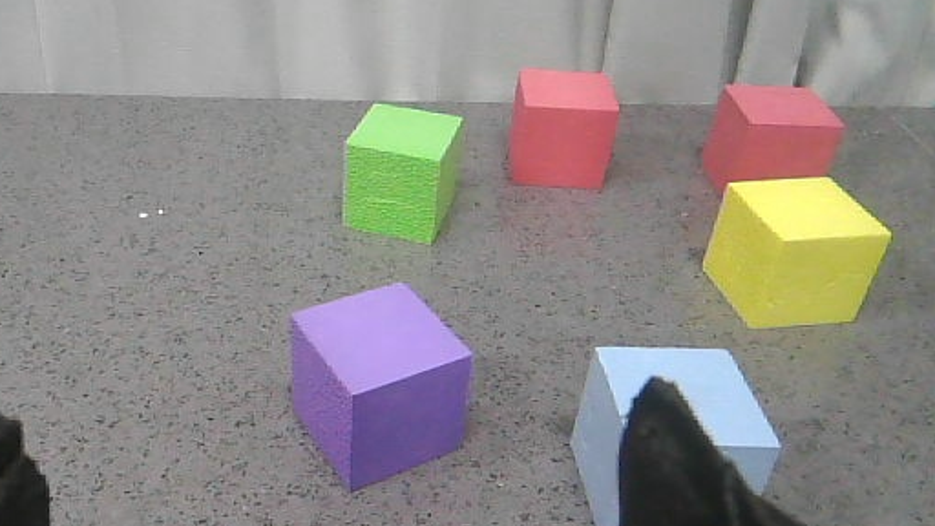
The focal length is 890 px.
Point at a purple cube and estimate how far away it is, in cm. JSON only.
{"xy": [382, 371], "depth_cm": 37.6}
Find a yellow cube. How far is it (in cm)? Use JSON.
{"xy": [797, 251], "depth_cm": 47.0}
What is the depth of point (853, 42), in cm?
71.5
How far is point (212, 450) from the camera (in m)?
0.419
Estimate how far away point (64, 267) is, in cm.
53.4
